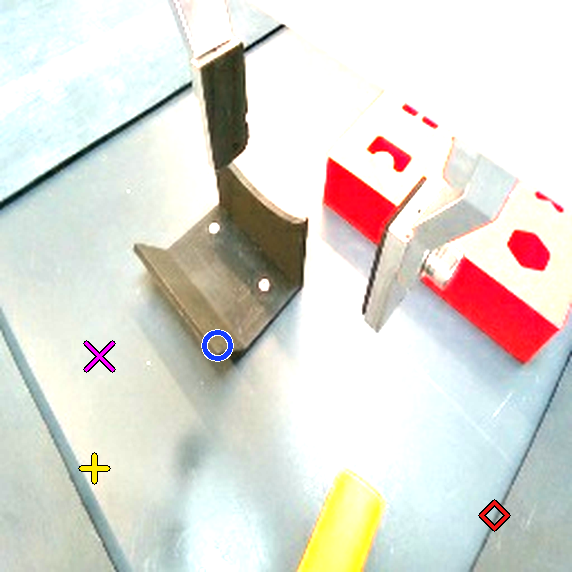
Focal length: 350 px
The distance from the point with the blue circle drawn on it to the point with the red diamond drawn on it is 23 cm.
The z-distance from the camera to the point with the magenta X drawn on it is 31 cm.
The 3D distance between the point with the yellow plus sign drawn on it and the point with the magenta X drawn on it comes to 7 cm.
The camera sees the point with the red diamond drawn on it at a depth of 26 cm.
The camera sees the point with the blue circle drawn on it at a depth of 28 cm.
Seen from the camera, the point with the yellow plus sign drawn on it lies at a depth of 27 cm.
